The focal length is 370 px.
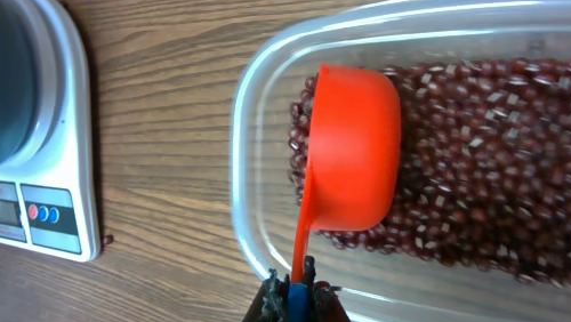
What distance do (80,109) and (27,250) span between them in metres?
0.173

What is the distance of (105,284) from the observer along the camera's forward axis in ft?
1.045

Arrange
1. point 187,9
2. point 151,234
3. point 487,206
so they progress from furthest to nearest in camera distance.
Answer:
point 151,234
point 187,9
point 487,206

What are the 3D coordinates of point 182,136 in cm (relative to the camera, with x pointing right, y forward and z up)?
(-7.3, 26.9, 1.7)

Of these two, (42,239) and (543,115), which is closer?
(543,115)

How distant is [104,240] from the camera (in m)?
0.310

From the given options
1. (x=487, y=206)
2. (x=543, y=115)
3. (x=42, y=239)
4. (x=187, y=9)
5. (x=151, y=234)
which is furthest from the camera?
(x=42, y=239)

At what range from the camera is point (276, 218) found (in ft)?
0.740

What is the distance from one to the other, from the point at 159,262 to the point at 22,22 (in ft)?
0.639

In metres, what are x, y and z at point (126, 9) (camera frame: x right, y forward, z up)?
(-0.119, 0.286, 0.114)

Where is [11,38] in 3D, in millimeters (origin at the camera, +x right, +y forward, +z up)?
(-178, 252, 80)

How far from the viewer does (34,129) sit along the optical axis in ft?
0.924

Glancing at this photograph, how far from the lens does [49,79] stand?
276mm

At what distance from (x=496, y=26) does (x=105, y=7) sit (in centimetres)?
27.6

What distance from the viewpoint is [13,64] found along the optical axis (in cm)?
25.1

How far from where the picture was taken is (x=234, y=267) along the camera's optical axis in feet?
0.838

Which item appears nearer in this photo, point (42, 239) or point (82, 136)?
point (82, 136)

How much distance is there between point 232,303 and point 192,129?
12.4 centimetres

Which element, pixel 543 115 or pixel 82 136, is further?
pixel 82 136

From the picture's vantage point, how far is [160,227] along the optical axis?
285 mm

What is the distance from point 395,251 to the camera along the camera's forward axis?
0.178 meters

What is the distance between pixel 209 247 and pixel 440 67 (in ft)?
0.625

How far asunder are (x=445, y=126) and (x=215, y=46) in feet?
0.523
